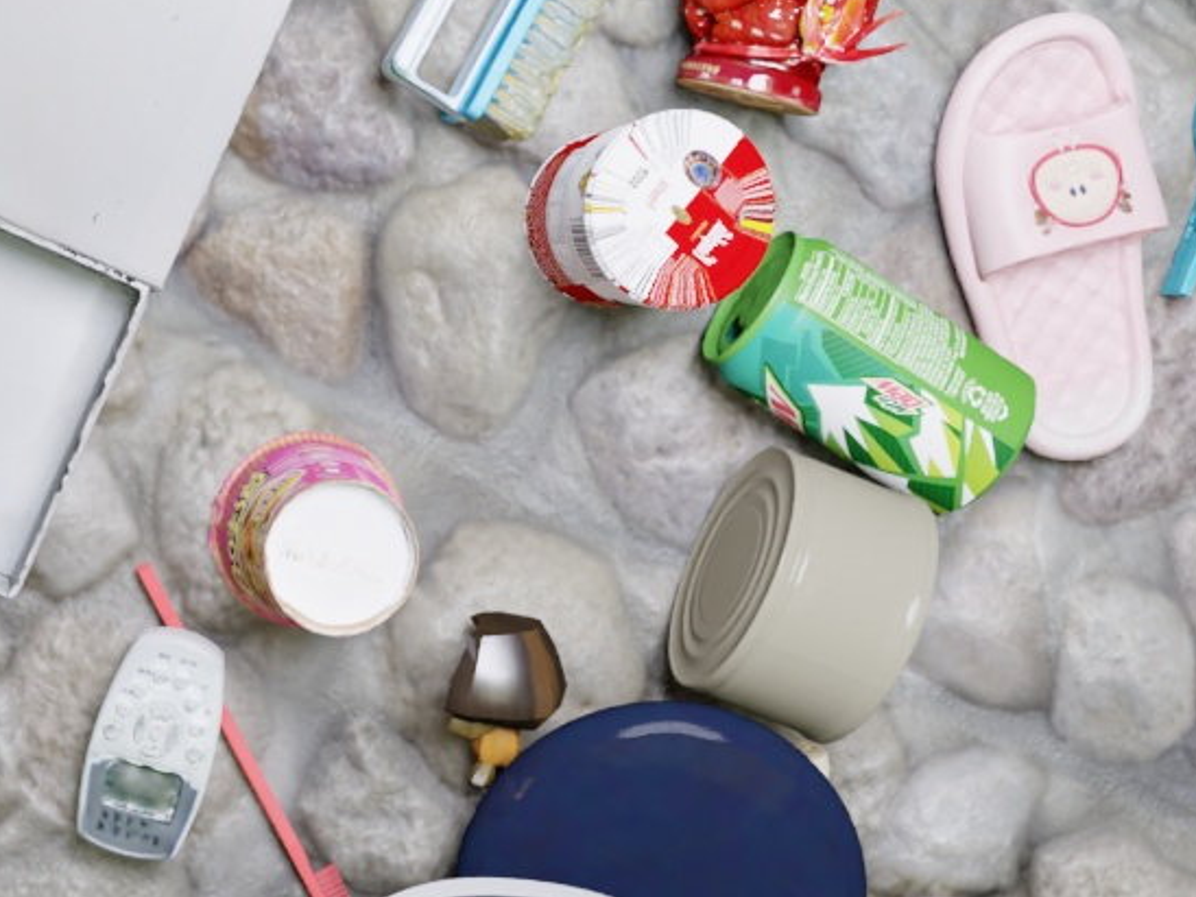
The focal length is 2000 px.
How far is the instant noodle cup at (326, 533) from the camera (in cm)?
93.2
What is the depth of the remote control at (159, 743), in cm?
96.4
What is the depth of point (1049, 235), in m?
0.968
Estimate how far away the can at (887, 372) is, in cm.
97.2
